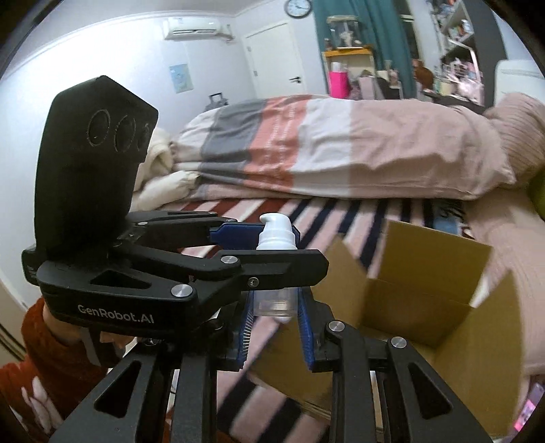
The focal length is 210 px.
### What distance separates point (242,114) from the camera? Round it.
0.67m

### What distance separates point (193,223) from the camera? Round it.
0.14m

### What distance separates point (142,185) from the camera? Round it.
0.73m

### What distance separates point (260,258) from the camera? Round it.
0.09m

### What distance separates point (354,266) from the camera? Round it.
0.20m

